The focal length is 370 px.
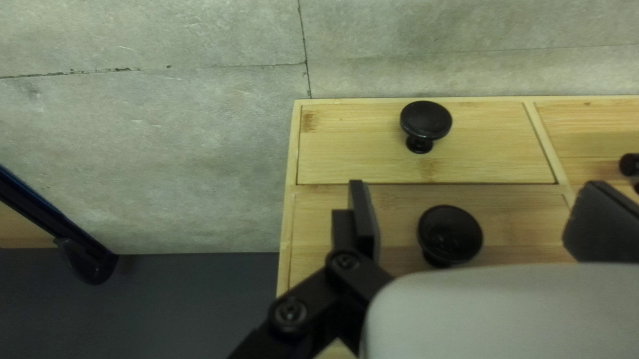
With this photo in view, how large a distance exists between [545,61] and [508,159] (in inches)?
2.89

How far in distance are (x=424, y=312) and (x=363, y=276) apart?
0.029 metres

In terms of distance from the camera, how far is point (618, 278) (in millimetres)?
78

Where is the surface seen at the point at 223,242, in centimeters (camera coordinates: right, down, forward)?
(-12.6, 8.3, 48.3)

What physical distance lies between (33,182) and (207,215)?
0.569ft

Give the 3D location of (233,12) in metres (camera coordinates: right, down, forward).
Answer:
(-0.051, -0.099, 0.220)

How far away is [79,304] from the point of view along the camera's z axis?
51.9cm

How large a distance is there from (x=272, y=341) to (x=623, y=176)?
238 mm

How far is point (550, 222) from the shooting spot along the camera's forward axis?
0.203 m

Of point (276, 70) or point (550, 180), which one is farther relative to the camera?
point (276, 70)

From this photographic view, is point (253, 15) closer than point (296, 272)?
No

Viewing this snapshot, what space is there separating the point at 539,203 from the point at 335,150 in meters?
0.123

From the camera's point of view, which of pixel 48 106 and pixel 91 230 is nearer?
pixel 48 106

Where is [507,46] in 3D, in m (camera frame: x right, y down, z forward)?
(0.119, -0.084, 0.234)

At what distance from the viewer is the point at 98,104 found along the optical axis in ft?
0.934

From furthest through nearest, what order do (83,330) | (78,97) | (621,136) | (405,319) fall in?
(83,330) → (78,97) → (621,136) → (405,319)

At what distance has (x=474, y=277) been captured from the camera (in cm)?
7.9

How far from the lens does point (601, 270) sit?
0.264 ft

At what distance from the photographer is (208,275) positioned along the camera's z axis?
0.521m

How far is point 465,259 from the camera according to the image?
0.168 metres

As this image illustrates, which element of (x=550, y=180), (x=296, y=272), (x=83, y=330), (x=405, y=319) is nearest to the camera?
(x=405, y=319)

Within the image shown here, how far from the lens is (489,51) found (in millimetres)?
238

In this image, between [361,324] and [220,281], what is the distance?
444 millimetres
